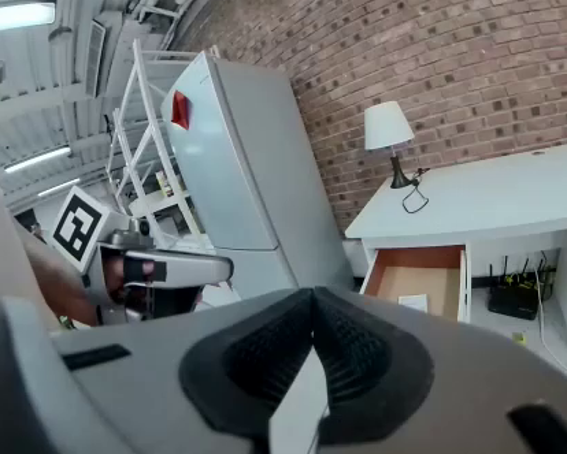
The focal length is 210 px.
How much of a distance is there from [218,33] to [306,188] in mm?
1499

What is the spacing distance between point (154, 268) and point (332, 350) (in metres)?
0.16

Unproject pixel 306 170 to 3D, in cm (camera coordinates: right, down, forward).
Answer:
(11.9, -31.0, 109.3)

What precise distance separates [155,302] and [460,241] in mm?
600

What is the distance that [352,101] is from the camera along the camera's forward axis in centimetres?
91.9

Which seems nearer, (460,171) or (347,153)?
(460,171)

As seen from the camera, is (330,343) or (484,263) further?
(484,263)

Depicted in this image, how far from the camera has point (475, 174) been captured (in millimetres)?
571

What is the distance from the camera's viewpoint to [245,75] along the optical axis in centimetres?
78.5

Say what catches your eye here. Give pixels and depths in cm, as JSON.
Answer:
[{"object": "packet", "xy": [412, 300], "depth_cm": 56.4}]

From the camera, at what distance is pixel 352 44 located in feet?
2.49

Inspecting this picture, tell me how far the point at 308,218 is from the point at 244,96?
66.7 cm

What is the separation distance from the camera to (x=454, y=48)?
491mm

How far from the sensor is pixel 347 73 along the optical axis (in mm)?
856

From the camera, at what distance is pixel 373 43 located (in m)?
0.70

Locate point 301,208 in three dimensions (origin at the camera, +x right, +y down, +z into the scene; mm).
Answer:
(92, -93, 1040)

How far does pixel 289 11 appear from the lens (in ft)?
2.75

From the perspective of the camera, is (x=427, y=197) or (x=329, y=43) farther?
(x=329, y=43)
